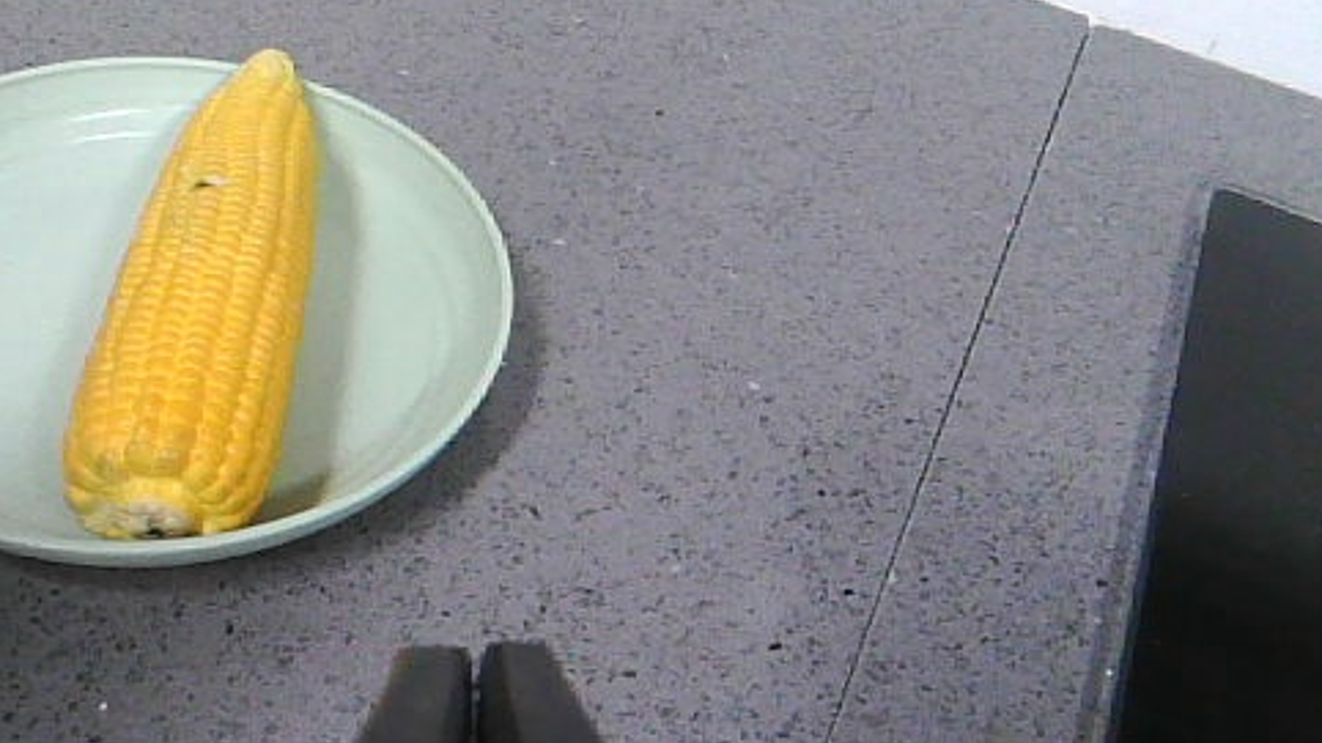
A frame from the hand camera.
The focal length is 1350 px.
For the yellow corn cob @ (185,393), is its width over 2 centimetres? Yes.
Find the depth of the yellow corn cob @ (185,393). About 31.1 centimetres.
